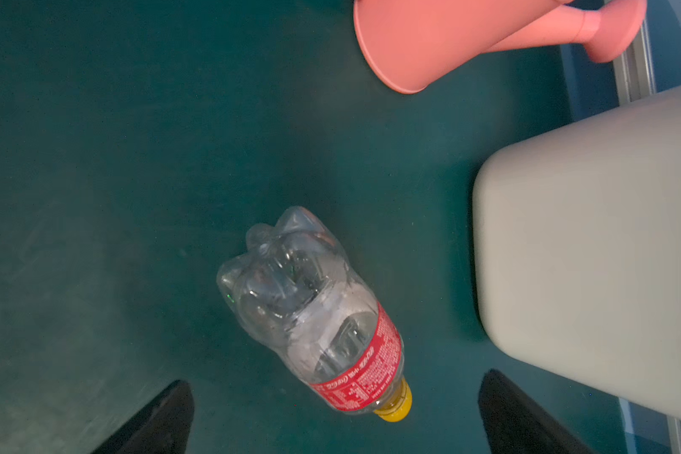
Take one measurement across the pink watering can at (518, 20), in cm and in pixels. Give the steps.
Physical span ≈ 19.6 cm
Edges: (354, 20), (642, 20)
Span in pixels = 642 - 354 = 288 px
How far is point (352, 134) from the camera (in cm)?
21.6
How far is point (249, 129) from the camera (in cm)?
17.4
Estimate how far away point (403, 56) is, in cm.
20.8
